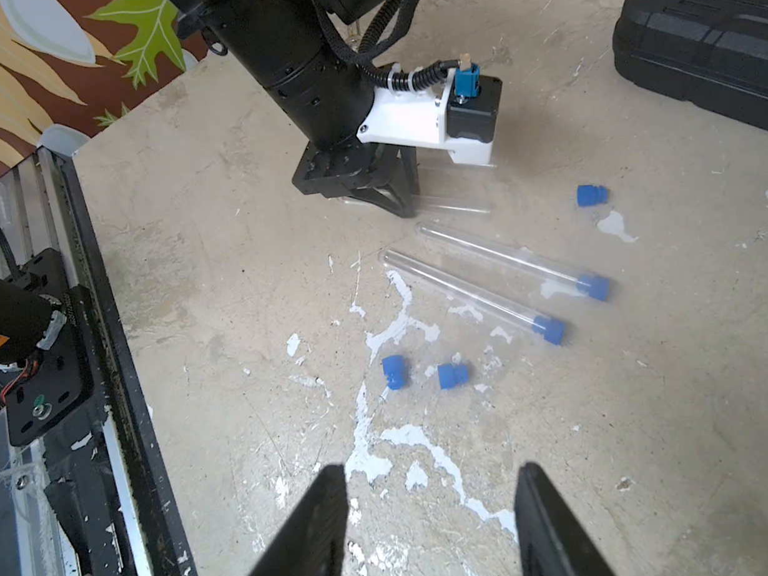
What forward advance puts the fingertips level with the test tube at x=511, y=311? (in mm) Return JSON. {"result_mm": 202}
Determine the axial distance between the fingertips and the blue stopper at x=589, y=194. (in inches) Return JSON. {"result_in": 10.1}
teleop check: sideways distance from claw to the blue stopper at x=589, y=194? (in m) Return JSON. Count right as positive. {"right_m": 0.127}
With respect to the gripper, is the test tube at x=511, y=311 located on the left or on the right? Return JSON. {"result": "right"}
